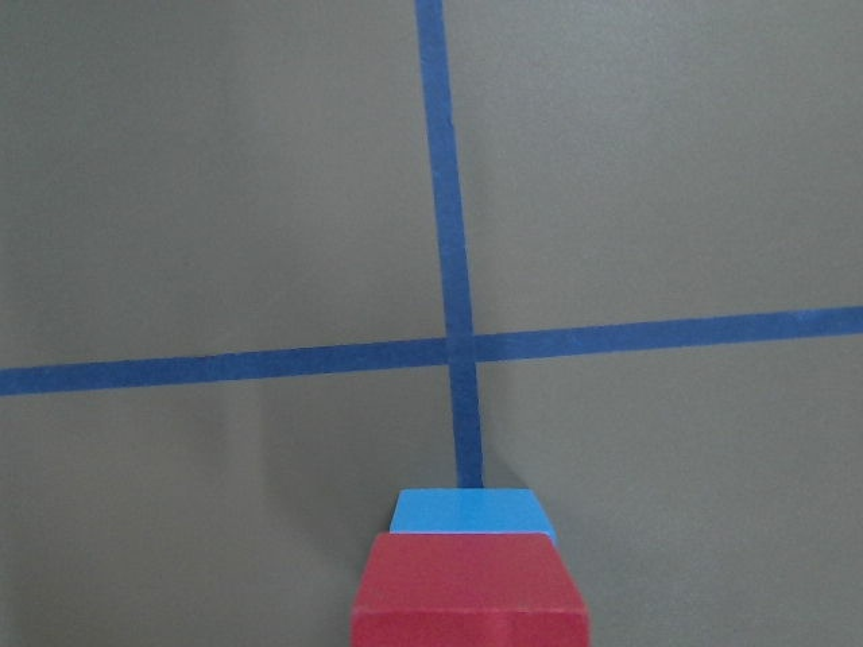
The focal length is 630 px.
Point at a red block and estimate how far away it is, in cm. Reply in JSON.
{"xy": [433, 589], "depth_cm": 14.2}
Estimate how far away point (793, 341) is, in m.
0.227
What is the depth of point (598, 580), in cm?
22.7
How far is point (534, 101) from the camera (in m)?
0.229
